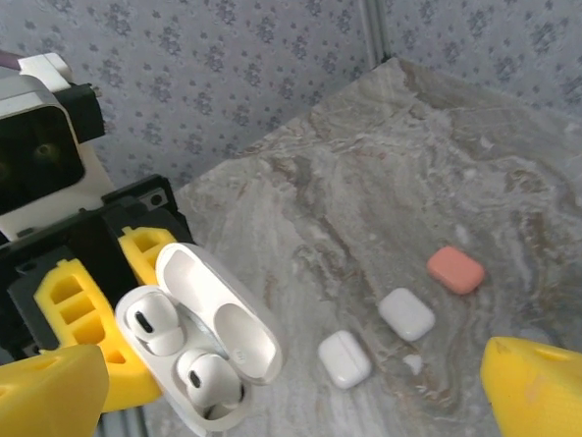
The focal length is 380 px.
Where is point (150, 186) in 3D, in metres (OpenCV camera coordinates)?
(-0.074, -0.017, 0.201)

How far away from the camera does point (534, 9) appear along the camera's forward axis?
1.730 feet

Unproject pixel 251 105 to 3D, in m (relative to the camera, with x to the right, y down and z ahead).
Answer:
(-0.083, -0.238, 0.805)

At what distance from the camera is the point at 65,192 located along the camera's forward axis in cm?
16.9

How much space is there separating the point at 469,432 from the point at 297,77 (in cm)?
70.4

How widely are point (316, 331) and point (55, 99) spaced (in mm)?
391

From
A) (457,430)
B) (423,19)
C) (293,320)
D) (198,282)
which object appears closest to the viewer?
(198,282)

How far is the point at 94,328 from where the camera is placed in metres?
0.138

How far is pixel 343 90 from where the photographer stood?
79.9 cm

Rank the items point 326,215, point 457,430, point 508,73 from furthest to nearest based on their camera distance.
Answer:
point 508,73 > point 326,215 > point 457,430

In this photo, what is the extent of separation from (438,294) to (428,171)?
20.9cm

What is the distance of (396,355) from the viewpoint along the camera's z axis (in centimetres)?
41.7

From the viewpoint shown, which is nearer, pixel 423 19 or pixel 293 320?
pixel 293 320

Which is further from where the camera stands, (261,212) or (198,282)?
(261,212)

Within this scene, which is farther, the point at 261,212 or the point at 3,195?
the point at 261,212

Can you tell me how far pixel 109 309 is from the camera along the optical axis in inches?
5.54

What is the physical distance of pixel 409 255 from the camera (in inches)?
19.38

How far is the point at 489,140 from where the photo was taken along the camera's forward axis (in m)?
0.579

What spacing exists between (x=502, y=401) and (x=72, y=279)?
0.148 metres

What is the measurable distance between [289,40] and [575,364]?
0.796 metres

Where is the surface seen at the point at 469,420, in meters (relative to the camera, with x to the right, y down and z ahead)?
(0.167, 0.189, 0.358)

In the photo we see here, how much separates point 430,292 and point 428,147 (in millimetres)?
260

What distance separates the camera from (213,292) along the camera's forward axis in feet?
0.418
